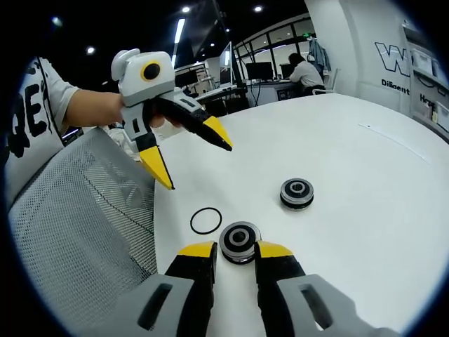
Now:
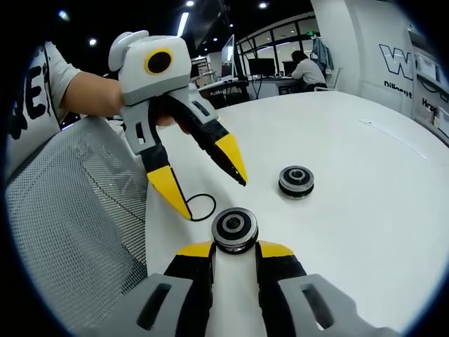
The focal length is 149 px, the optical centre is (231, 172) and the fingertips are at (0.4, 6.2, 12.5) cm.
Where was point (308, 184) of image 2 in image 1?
[308, 196]
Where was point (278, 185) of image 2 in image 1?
[279, 198]
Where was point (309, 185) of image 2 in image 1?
[309, 197]
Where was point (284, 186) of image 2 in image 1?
[285, 199]
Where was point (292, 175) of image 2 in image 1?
[292, 189]
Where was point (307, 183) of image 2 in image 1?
[307, 195]
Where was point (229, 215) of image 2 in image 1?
[235, 229]
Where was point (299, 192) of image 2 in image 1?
[300, 204]
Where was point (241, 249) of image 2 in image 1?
[246, 260]
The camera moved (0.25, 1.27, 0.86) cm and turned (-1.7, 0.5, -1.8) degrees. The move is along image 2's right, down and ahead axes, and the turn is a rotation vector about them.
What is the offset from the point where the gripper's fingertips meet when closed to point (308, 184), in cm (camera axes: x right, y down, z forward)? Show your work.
Match in image 1: (308, 196)
Lens distortion: too large to triangulate
Estimated depth: about 14.7 cm
Right of the camera: about 8.4 cm
Down from the camera: about 1.3 cm
From the fingertips = (right, down, depth) - fingertips = (8.4, 1.3, 14.7) - (0.4, 6.2, 12.5) = (8.0, -4.9, 2.2) cm
Would closing now pinch that exact spot? no
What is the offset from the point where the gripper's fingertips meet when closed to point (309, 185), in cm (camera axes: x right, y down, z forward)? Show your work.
Match in image 1: (309, 197)
Lens distortion: too large to triangulate
Estimated depth: about 14.6 cm
Right of the camera: about 8.6 cm
Down from the camera: about 1.4 cm
From the fingertips = (right, down, depth) - fingertips = (8.6, 1.4, 14.6) - (0.4, 6.2, 12.5) = (8.2, -4.8, 2.1) cm
Would closing now pinch that exact spot? no
